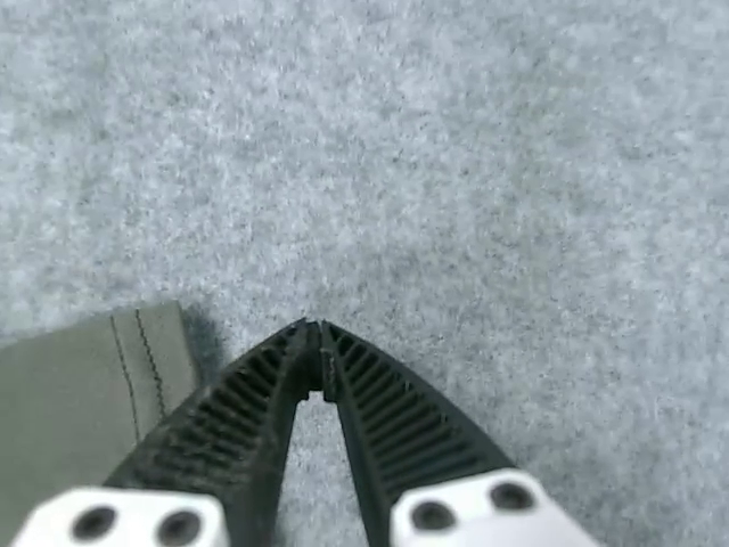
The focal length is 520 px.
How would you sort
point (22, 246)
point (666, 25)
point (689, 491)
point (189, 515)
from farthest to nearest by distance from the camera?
point (666, 25), point (689, 491), point (22, 246), point (189, 515)

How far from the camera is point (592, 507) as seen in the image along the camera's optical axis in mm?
169

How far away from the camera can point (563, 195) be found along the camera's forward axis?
7.35 inches

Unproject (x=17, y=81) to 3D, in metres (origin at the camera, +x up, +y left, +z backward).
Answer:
(0.056, 0.104, -0.158)

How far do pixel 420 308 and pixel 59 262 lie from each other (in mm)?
110

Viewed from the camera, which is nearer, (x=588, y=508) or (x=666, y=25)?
(x=588, y=508)

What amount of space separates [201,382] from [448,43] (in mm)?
143

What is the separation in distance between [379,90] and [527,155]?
58 millimetres

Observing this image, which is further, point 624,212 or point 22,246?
point 624,212

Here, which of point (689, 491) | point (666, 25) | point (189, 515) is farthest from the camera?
point (666, 25)

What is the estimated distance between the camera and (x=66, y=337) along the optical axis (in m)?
0.150

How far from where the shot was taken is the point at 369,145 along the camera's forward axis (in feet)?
0.576

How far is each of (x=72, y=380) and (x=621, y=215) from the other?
18.9 cm

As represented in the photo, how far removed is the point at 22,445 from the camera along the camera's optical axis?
144 mm

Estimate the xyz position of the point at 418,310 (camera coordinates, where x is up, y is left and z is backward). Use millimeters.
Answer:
(-15, -20, -169)

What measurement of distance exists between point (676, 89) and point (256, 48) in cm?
16.1

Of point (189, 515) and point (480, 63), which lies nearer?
point (189, 515)

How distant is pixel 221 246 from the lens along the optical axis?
161 millimetres

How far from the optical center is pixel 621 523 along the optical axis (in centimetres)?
17.0

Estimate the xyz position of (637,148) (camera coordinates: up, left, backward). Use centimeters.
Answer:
(4.4, -10.5, -19.6)

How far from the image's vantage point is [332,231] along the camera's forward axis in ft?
0.552

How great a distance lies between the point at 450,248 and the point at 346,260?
36 mm

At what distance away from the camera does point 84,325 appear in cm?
15.1
